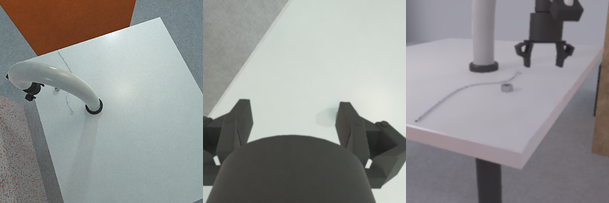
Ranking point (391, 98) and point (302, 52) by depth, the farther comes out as point (391, 98).
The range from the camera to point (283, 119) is 8.1 in.
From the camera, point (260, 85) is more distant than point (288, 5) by 1.4 in.
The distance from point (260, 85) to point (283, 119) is 2.1 in.
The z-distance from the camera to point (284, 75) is 6.9 in.
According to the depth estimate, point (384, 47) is 6.7 in from the camera.
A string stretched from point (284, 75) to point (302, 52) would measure 1.2 in.
